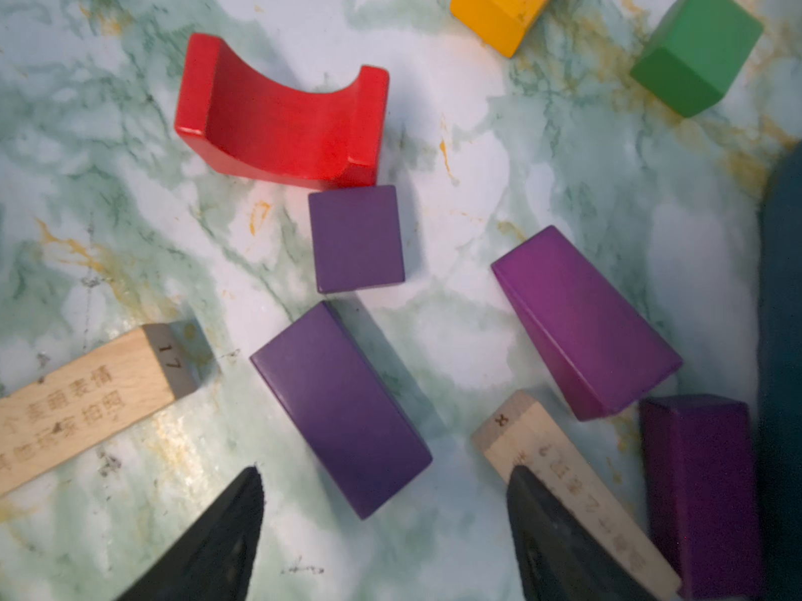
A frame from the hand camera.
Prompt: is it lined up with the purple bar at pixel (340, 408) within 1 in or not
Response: Yes.

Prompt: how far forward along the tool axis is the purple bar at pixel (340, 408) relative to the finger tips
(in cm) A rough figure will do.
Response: 2 cm.

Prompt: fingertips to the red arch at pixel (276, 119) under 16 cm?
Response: Yes.

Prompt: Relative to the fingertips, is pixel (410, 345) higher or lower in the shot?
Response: Higher.

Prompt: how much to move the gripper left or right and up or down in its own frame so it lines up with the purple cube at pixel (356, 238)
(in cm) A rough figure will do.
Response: 1 cm left, 5 cm up.

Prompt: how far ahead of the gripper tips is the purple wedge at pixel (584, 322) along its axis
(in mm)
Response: 38 mm.

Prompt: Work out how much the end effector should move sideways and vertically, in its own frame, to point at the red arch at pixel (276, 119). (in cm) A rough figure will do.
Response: 3 cm left, 9 cm up.

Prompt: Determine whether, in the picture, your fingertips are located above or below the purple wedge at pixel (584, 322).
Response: Below.

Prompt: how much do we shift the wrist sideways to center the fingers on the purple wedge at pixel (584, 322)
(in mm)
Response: 71 mm right.

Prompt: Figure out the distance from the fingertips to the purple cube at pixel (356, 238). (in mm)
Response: 70 mm.

